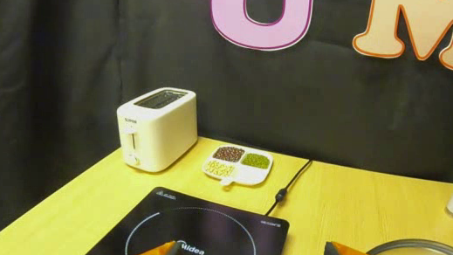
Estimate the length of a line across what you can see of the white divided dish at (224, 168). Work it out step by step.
Real span ≈ 15.8 cm
Edges: (206, 159), (267, 174)
Span in pixels = √((267 − 206)² + (174 − 159)²) = 63 px
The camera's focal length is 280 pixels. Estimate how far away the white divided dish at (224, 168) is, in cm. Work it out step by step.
Distance = focal length × real span ÷ span in pixels = 280 × 15.8 ÷ 63 = 70.2 cm
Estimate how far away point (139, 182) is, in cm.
58.6
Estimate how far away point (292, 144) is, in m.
0.741
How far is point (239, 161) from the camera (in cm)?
69.4
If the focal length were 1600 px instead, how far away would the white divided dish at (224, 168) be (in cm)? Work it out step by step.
Distance = focal length × real span ÷ span in pixels = 1600 × 15.8 ÷ 63 = 401.3 cm
